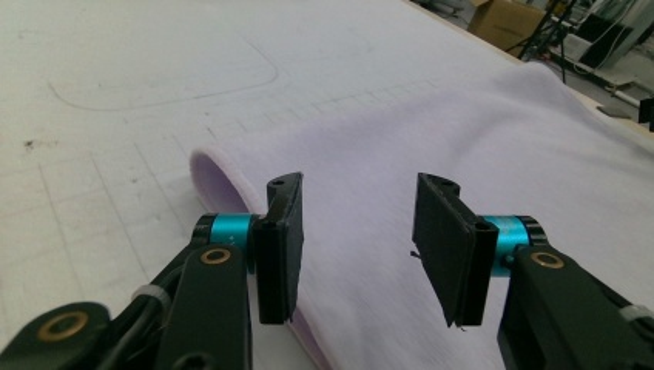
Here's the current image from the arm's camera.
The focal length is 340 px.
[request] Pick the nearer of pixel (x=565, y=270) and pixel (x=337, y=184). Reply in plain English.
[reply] That would be pixel (x=565, y=270).
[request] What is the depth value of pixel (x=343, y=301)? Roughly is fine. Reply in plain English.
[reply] About 13 cm.
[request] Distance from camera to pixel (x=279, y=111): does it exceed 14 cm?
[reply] yes
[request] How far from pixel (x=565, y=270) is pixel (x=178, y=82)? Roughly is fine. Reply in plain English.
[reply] They're about 23 cm apart.
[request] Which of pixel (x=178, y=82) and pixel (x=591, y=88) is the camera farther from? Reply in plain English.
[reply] Pixel (x=591, y=88) lies farther out.
